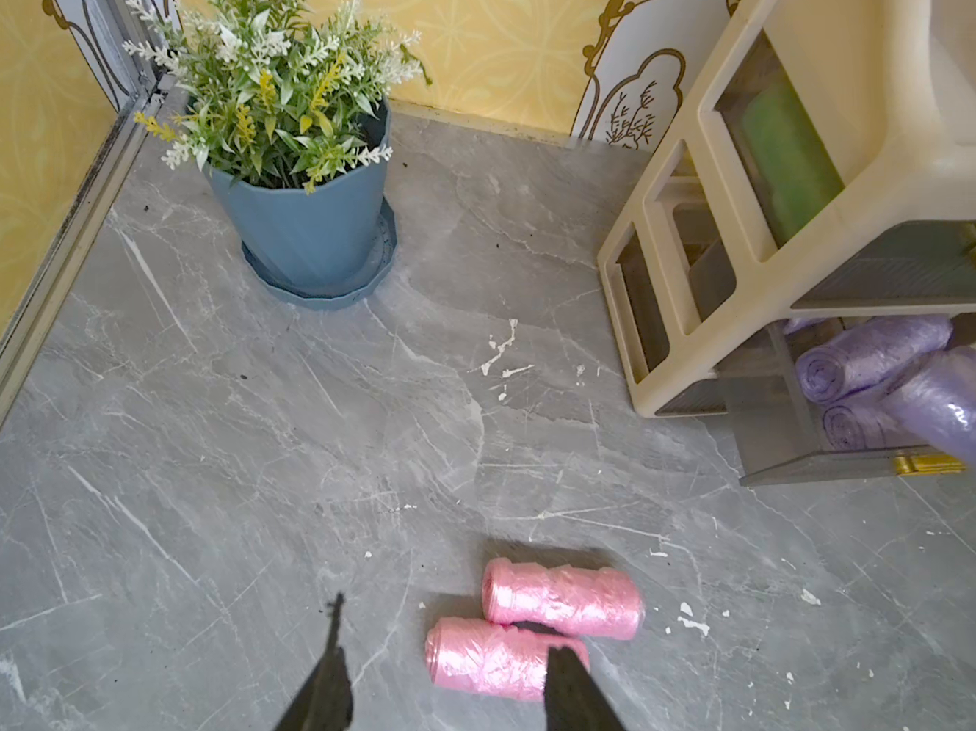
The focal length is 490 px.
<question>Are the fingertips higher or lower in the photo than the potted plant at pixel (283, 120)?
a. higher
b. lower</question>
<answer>b.</answer>
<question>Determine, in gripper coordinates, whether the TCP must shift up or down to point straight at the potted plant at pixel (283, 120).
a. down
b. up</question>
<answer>b.</answer>
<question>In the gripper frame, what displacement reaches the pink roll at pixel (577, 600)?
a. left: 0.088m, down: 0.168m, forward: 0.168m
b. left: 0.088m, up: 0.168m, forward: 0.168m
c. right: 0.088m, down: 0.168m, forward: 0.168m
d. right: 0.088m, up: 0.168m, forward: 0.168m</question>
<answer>c.</answer>
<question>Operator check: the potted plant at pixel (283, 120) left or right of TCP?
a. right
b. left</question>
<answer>b.</answer>
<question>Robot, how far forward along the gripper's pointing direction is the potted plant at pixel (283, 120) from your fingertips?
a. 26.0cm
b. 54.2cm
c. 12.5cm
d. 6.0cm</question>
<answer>a.</answer>
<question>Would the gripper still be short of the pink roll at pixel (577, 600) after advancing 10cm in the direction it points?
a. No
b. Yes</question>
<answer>b.</answer>
